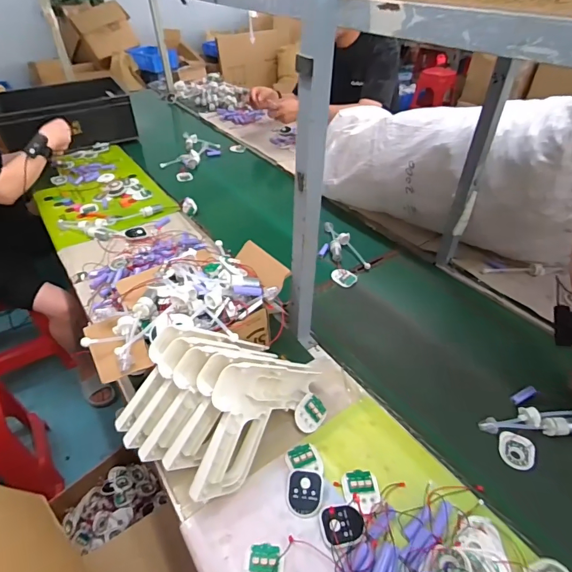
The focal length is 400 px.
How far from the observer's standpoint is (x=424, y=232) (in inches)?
40.96

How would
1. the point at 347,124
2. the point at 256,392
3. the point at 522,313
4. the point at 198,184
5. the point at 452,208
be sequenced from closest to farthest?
1. the point at 256,392
2. the point at 522,313
3. the point at 452,208
4. the point at 347,124
5. the point at 198,184

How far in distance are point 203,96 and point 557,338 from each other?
6.126ft

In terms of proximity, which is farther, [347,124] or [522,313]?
[347,124]

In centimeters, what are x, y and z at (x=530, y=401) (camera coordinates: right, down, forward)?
(43.3, 20.4, 70.6)

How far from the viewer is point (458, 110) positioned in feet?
3.13

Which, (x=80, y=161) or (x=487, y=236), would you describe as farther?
(x=80, y=161)

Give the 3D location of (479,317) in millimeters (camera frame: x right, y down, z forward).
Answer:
(401, 65, 827)

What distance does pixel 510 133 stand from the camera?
83.0 cm

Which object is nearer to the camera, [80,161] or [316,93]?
[316,93]

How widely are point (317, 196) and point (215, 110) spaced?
153.4cm

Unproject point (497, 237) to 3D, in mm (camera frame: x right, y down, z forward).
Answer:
(498, -115, 937)

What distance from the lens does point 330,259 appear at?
100.3 cm

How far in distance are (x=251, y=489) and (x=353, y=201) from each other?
0.84m

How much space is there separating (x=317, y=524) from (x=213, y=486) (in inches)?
5.75

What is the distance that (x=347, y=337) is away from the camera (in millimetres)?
823

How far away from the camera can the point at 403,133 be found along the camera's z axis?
1.03 m

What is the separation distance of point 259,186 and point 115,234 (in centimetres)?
58.0

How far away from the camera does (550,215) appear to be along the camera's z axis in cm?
85.4

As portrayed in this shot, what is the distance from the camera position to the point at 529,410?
0.65m

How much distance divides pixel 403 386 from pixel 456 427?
0.11m

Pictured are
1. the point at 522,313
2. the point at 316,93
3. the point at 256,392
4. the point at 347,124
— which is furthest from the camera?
the point at 347,124

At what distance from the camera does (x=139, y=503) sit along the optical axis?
1.20 metres
